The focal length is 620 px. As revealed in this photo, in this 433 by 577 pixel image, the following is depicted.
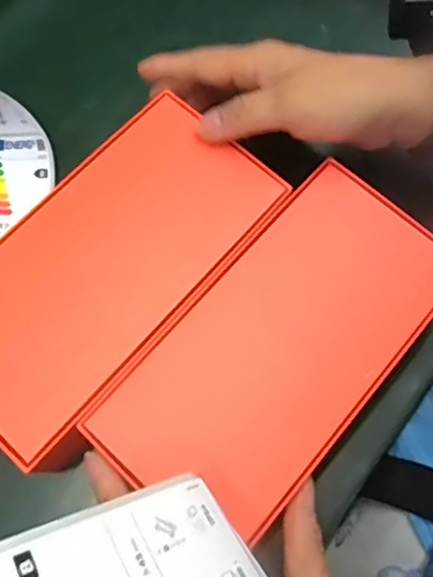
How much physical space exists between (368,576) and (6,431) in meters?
0.25

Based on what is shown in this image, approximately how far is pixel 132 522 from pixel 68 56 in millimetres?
308

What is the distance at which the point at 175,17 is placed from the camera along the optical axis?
410mm

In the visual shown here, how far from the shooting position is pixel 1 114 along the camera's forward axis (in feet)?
1.24

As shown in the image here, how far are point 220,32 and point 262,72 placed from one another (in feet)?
0.42

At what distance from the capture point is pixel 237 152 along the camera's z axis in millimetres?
320

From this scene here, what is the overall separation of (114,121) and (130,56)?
5.1cm

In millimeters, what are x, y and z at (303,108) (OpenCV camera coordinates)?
(41, -85, 286)

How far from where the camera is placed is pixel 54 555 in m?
0.19

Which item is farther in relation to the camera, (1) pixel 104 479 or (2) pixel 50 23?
(2) pixel 50 23

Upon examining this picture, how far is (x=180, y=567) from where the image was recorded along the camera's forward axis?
8.20 inches

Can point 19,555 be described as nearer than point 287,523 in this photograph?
Yes

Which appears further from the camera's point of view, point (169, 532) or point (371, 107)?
point (371, 107)

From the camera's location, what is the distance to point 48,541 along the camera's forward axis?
0.19 m

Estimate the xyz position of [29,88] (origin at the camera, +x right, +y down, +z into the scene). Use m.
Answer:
(-0.121, -0.130, 0.395)

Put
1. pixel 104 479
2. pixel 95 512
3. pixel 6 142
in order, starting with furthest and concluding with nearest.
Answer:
pixel 6 142
pixel 104 479
pixel 95 512

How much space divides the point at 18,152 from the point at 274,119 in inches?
6.73

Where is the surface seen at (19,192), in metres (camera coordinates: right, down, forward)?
(-0.118, -0.058, 0.374)

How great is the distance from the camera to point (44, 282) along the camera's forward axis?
1.041 feet

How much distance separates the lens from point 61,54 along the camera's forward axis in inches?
15.89

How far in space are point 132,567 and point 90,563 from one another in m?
0.01

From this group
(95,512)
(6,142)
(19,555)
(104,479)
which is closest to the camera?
(19,555)

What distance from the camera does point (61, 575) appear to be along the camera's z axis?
0.19 metres
